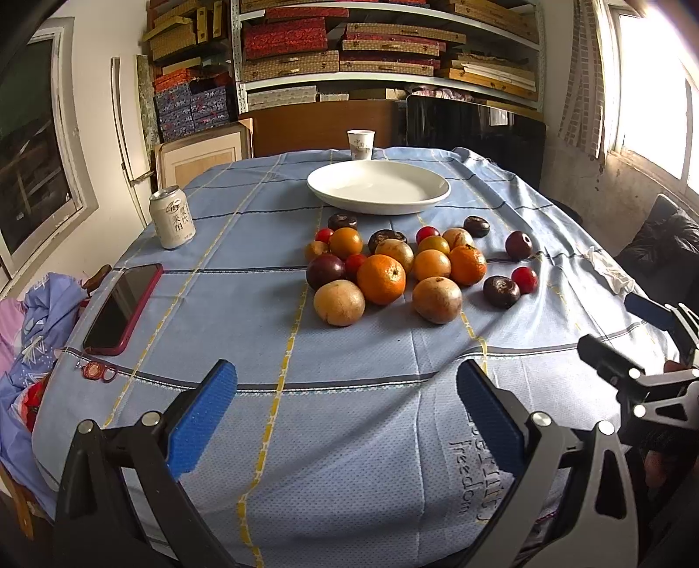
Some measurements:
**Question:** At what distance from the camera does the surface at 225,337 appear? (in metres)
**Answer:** 0.230 m

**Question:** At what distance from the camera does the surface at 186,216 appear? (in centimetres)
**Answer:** 35.9 cm

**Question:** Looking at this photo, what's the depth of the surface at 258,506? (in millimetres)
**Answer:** 108 mm

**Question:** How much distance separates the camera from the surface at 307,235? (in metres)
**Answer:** 0.369 m

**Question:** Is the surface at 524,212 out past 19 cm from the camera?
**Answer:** yes

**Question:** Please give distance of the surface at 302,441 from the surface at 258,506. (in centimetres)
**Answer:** 5.2 cm

